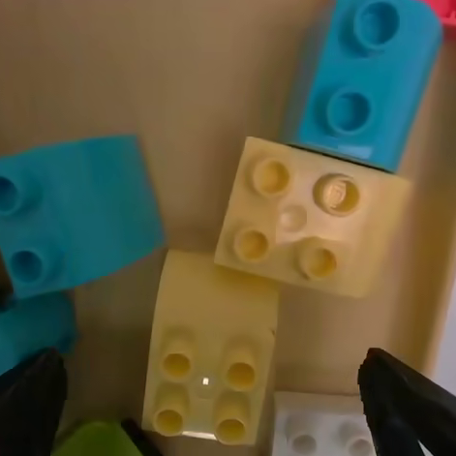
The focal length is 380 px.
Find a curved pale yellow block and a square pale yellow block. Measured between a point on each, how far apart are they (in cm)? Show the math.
Curved pale yellow block: at (213, 347), depth ≈ 10.0 cm
Square pale yellow block: at (300, 215), depth ≈ 9.1 cm
Difference in the image plane ≈ 4.0 cm
Depth difference = 10.0 − 9.1 = 0.9 cm
Distance = √(difference in the image plane² + depth difference²) = √(4.0² + 0.9²) = 4.1 cm
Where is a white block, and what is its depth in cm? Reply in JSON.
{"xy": [319, 427], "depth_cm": 11.1}
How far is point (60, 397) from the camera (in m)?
0.093
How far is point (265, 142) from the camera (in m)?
0.088
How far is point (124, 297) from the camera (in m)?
0.118
